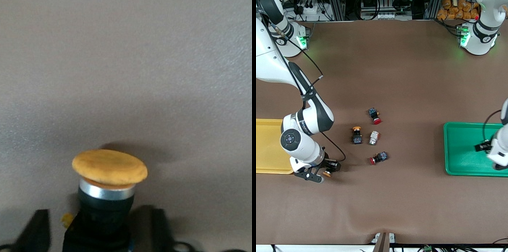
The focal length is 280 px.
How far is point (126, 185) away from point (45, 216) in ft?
0.157

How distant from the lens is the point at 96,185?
0.456 feet

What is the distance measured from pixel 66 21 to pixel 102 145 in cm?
7.5

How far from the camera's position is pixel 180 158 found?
16.0 centimetres

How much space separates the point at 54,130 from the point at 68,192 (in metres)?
0.038

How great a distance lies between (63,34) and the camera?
16.2 cm

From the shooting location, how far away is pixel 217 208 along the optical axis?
16.0 centimetres

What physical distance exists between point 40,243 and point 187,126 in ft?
0.321

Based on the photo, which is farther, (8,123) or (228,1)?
(8,123)

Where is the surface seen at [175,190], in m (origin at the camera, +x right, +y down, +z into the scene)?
(0.028, 0.037, 0.162)

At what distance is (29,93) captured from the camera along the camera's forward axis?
0.168 metres

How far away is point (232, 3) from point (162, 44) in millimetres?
42

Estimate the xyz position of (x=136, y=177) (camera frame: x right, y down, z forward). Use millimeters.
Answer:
(5, 25, 141)

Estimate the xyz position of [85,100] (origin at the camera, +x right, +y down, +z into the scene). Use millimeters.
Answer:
(-24, -15, 164)

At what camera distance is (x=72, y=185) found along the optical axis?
6.69 inches

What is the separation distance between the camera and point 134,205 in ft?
0.545

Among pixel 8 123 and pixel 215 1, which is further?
pixel 8 123

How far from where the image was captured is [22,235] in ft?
0.420

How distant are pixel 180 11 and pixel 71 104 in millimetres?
81

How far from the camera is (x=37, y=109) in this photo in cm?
16.8
